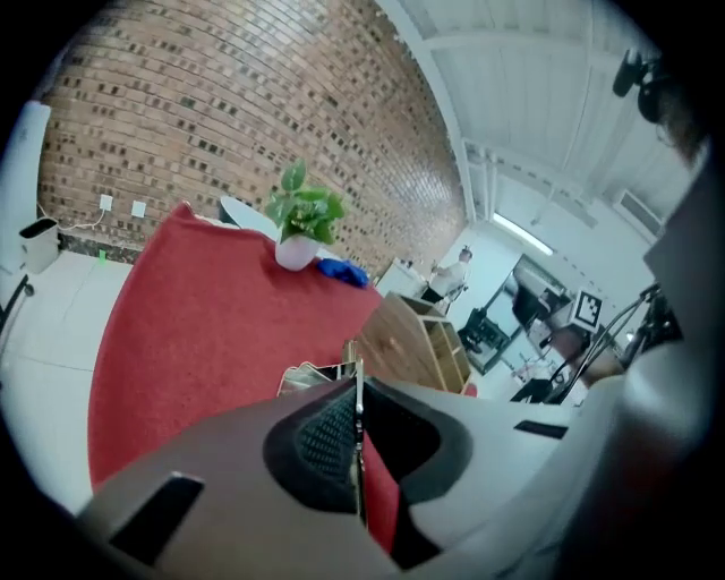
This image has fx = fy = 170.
Question: Along the viewing direction, how far away is the compartment box at (x=416, y=337)?
Answer: 21.7 centimetres

Question: depth of pixel (x=406, y=266)
Answer: 287.2 centimetres

Question: Is pixel (x=368, y=241) at less than 100 centimetres from the camera? Answer yes or no.
Answer: No

Question: How long would a straight line from the compartment box at (x=416, y=337) to pixel (x=406, y=266) be?
Answer: 276.7 centimetres

Question: Estimate depth: pixel (x=231, y=212).
Answer: 69.3 centimetres

Question: Which is the closer of the two, pixel (x=416, y=169) or pixel (x=272, y=342)?
Answer: Pixel (x=272, y=342)

Question: What is the range offset of pixel (x=284, y=137) behind pixel (x=304, y=343)?
Answer: 71.3 centimetres

